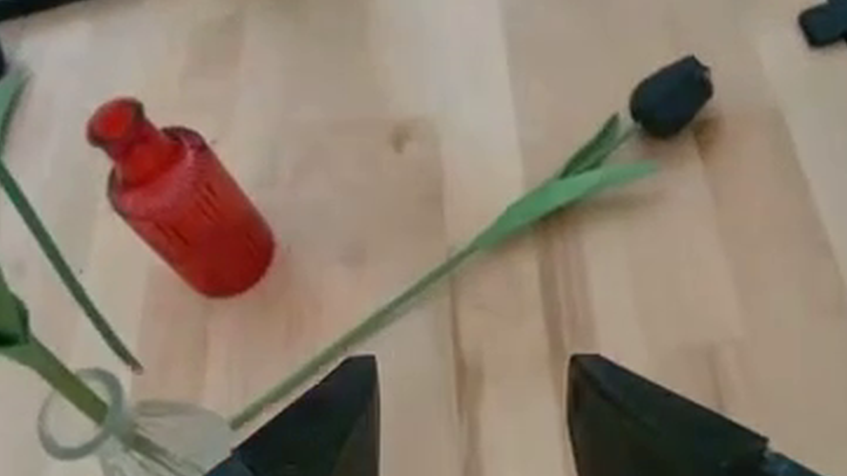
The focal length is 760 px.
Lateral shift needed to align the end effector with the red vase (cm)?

12.0 cm left

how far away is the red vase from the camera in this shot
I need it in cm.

38.0 cm

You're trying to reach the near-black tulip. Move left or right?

Right

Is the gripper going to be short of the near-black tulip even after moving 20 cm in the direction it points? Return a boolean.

True

